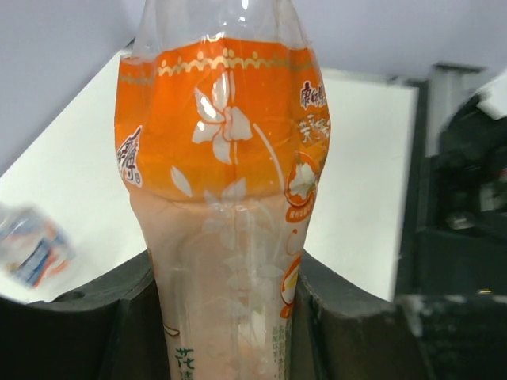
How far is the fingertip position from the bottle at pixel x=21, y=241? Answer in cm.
31.5 cm
